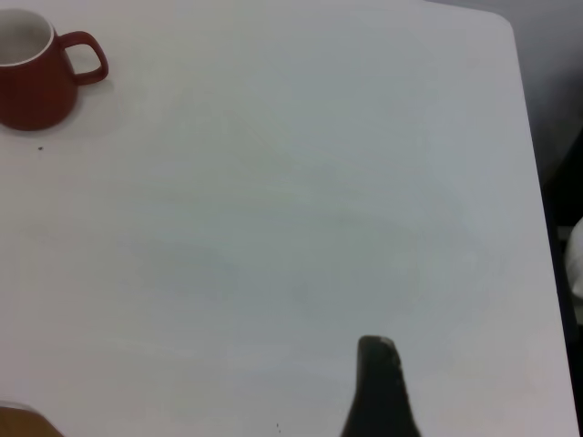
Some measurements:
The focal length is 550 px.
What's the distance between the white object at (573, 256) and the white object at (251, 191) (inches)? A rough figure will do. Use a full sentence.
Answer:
The estimated distance from the white object at (251, 191) to the white object at (573, 256) is 16 in.
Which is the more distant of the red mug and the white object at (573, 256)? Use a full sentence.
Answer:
Looking at the red mug and the white object at (573, 256), the one further back is the white object.
